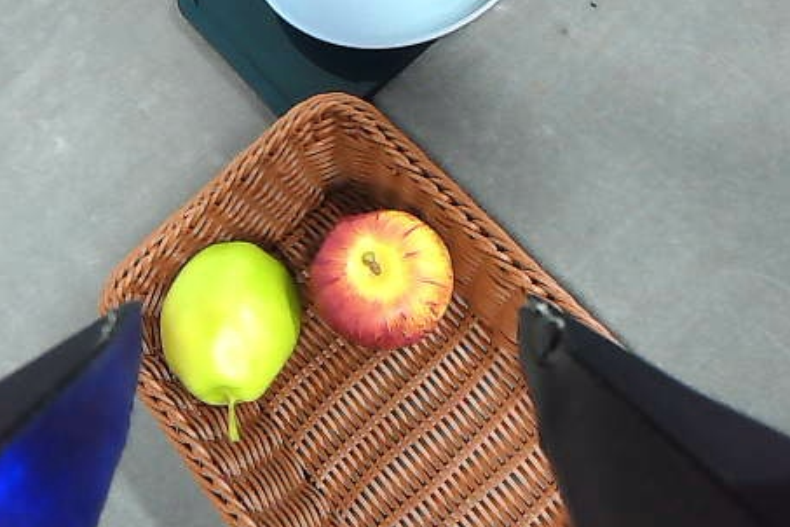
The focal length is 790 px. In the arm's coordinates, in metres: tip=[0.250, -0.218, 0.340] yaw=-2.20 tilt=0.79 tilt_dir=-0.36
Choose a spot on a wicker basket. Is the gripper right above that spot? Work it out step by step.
Wicker basket: at (459, 479)
Going straight down, the gripper lands at: (493, 440)
Error right in the picture ≈ -0.020 m
Error up in the picture ≈ -0.018 m
Picture right, in the arm's axes = (cos(yaw), sin(yaw)) = (cos(-2.20), sin(-2.20)) = (-0.589, -0.808)
Picture up, in the arm's axes = (-sin(yaw), cos(yaw)) = (0.808, -0.589)
Move = error right · picture right + error up · picture up = -0.020 · (-0.589, -0.808) + (-0.018) · (0.808, -0.589) = (-0.003, 0.027) m
Goal = tip + move = (0.250, -0.218) + (-0.003, 0.027) = (0.247, -0.191) m
Distance to move = √((-0.003)² + 0.027²) = 0.027 m
Lined up (within 0.02 m)? 0.027 ≥ 0.02, so no
